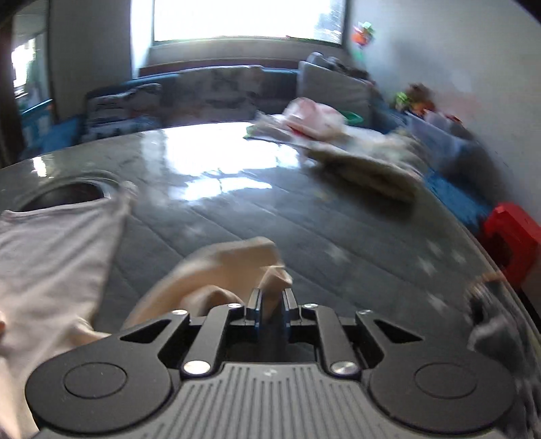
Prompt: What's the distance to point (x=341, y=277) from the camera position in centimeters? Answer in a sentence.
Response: Point (x=341, y=277) sits 21.3 centimetres from the camera.

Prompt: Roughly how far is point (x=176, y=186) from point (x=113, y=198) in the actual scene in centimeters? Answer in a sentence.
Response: Point (x=113, y=198) lies at a distance from point (x=176, y=186) of about 9.4 centimetres.

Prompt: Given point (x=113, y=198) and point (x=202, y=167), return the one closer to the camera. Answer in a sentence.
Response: In the comparison between point (x=113, y=198) and point (x=202, y=167), the closer to the camera is point (x=113, y=198).

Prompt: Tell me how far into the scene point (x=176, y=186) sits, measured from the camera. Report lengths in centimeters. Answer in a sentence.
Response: The range from the camera to point (x=176, y=186) is 31.7 centimetres.

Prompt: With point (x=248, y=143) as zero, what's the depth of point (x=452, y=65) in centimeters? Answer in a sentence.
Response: Along the optical axis, point (x=452, y=65) is offset behind point (x=248, y=143) by 57.8 centimetres.

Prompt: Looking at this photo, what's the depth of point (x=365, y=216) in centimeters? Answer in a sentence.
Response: Relative to the camera, point (x=365, y=216) sits at a depth of 28.6 centimetres.

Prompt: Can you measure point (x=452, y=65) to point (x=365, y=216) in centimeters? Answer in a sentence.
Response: The actual distance between point (x=452, y=65) and point (x=365, y=216) is close to 168.5 centimetres.

